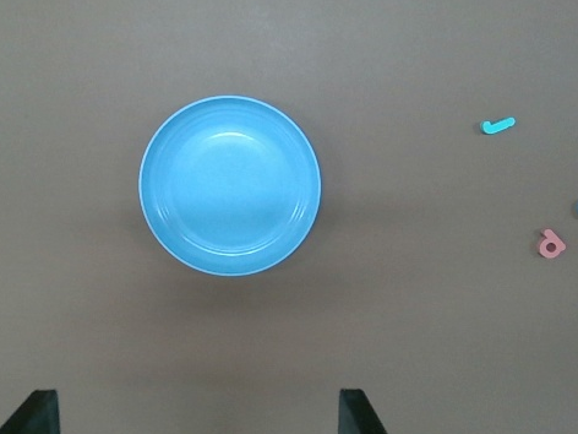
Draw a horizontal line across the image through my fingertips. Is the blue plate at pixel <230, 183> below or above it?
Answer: above
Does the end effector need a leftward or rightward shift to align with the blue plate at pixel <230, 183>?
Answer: right
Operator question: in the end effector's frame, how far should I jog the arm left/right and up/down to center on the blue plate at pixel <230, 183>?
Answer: right by 0.010 m and up by 0.071 m
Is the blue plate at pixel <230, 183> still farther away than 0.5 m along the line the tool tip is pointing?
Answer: no
